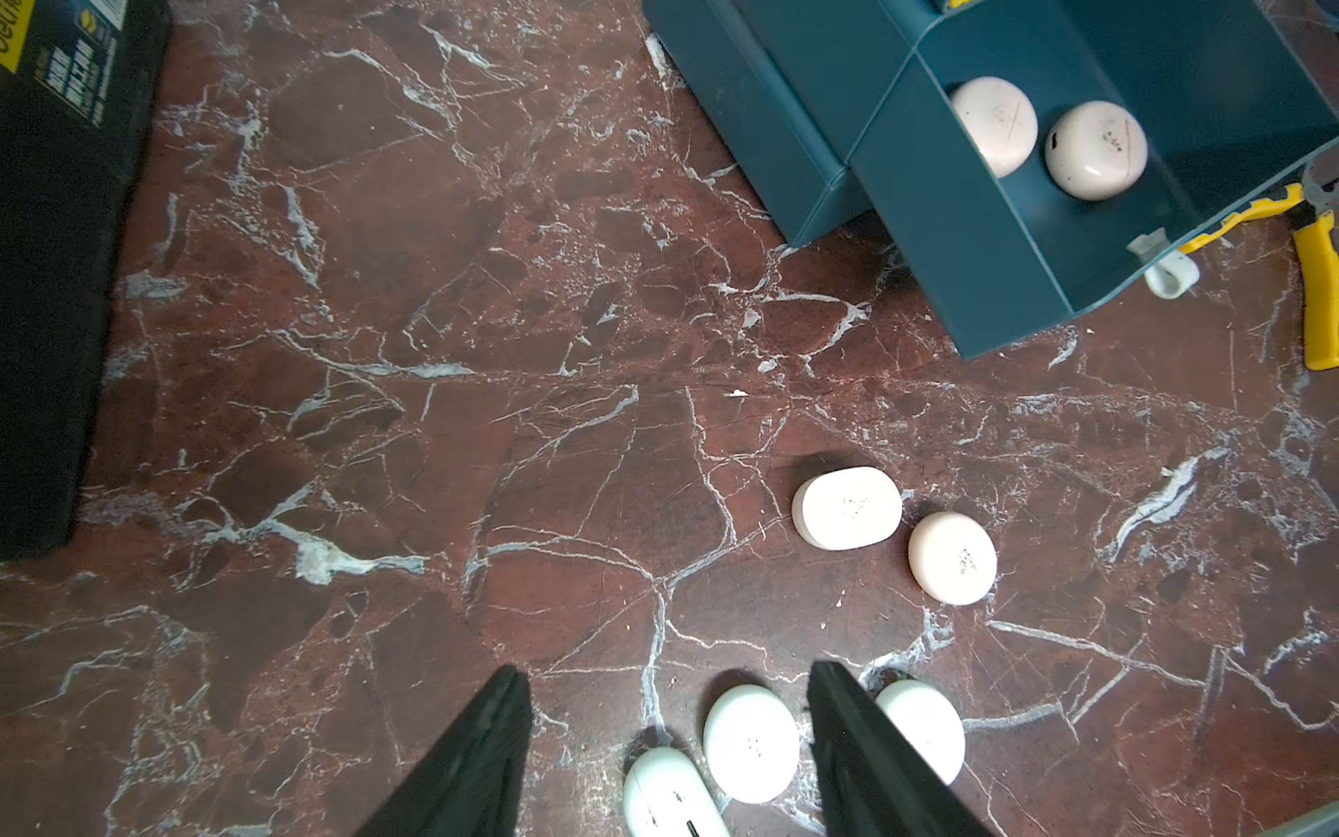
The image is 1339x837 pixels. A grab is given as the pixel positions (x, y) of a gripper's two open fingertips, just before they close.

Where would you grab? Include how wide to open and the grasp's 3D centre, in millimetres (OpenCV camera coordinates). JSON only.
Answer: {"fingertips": [[693, 785], [795, 687]], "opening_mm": 71, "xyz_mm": [42, 159, 251]}

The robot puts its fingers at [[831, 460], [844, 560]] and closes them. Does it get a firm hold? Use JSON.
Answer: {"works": true}

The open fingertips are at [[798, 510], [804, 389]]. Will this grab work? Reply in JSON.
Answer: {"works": false, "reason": "finger_hits_object"}

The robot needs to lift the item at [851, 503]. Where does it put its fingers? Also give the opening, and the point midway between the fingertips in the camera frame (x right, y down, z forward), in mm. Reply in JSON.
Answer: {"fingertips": [[829, 455], [846, 566]], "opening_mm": 61, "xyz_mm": [101, 52, 281]}

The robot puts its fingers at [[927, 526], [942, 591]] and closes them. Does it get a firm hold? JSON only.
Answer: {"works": false, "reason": "too_narrow"}

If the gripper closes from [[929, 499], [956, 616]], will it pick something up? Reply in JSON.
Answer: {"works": true}

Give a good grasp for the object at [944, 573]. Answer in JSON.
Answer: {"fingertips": [[937, 495], [944, 622]]}

